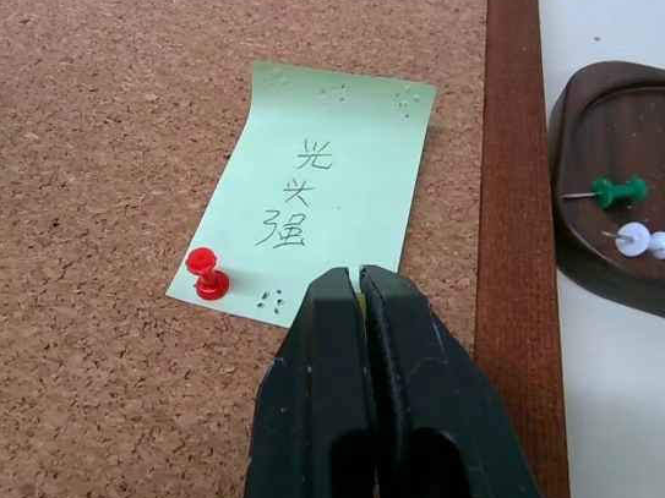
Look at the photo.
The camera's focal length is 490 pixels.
When you look at this photo, can you tell me which of the two, the tray at (589, 141) or the spot at pixel (659, 333), is positioned farther away from the camera that took it?
A. the spot at pixel (659, 333)
B. the tray at (589, 141)
B

Find the distance between the spot at pixel (87, 143) and the spot at pixel (80, 256). Answer in centimetres. A rough figure will do.
4 centimeters.

At what distance from the camera does the spot at pixel (80, 256) appear?
A. 5 centimeters
B. 11 centimeters
B

What depth would a depth sensor at the camera report for the spot at pixel (87, 143)?
A. 9 centimeters
B. 13 centimeters
C. 21 centimeters
B

